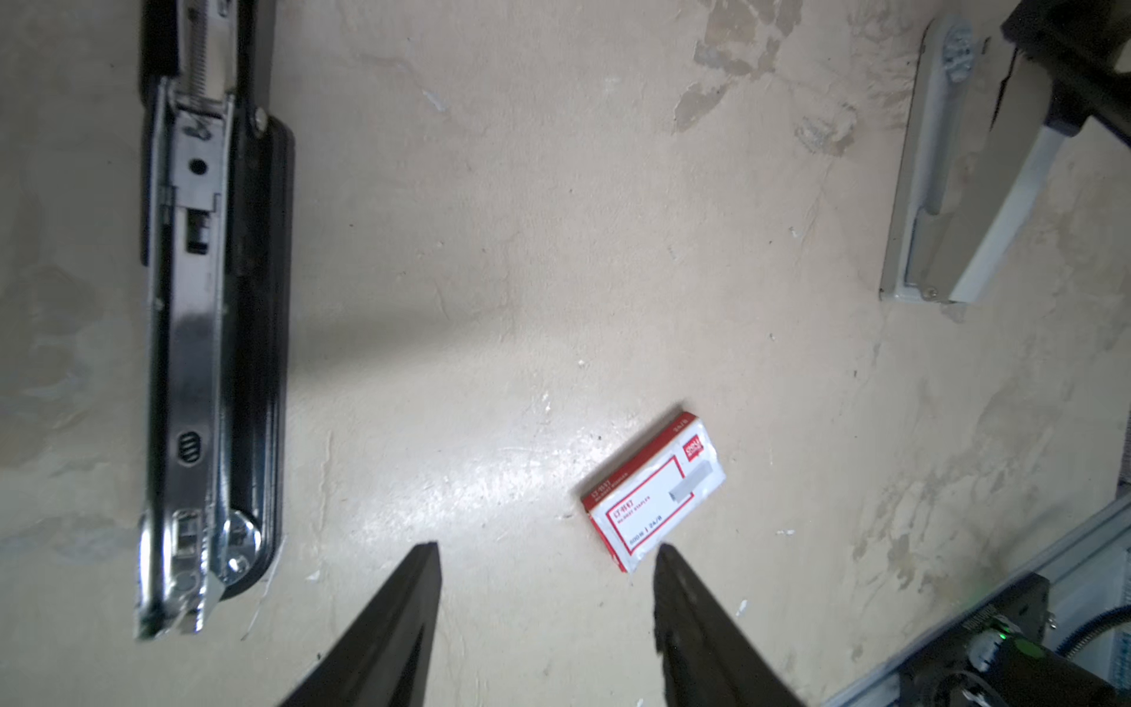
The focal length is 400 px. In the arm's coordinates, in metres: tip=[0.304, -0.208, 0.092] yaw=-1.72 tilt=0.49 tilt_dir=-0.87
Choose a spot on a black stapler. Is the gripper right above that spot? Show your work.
Black stapler: pixel (207, 366)
Spot straight below the gripper: (476, 450)
Offset right in the picture ~ -0.078 m
Offset up in the picture ~ 0.043 m
Picture right, in the arm's axes = (cos(yaw), sin(yaw)) = (cos(-1.72), sin(-1.72)) = (-0.149, -0.989)
Picture up, in the arm's axes = (-sin(yaw), cos(yaw)) = (0.989, -0.149)
Move = offset right * picture right + offset up * picture up = -0.078 * (-0.149, -0.989) + 0.043 * (0.989, -0.149) = (0.054, 0.071) m
Target = tip + move = (0.304, -0.208) + (0.054, 0.071) = (0.358, -0.137) m
Length of the move = sqrt(0.054**2 + 0.071**2) = 0.089 m
Lined up (within 0.02 m)? 0.089 >= 0.02, so no
